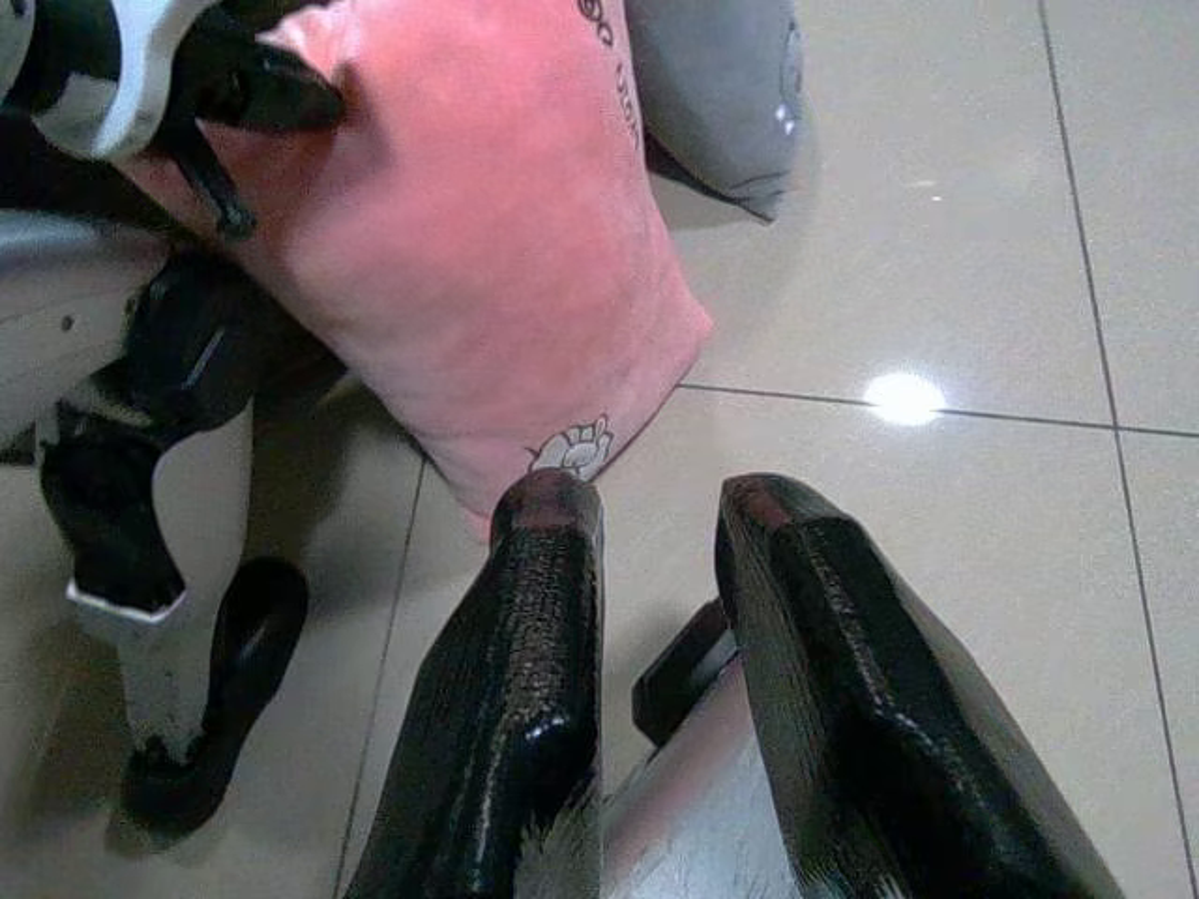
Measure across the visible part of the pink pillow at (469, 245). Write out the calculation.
True size ~ 23.0 cm
Edge pixels: (279, 298), (651, 195)
Apparent size = sqrt((651 - 279)**2 + (298 - 195)**2) = 386 px
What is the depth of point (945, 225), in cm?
67.7
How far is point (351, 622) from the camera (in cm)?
61.5
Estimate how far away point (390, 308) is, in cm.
39.9
